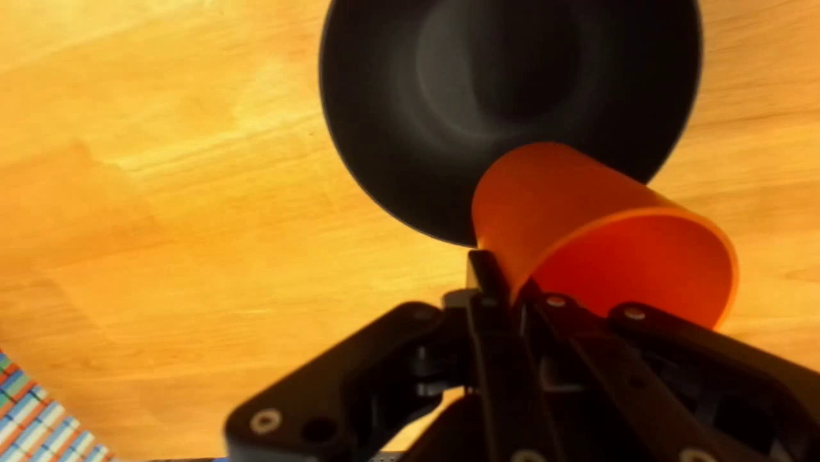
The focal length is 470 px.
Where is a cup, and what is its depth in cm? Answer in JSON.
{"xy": [576, 205], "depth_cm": 14.6}
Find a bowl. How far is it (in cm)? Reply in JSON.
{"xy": [448, 115], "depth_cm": 29.6}
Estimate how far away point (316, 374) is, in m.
0.097
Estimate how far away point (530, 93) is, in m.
0.282
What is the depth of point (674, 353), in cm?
10.9
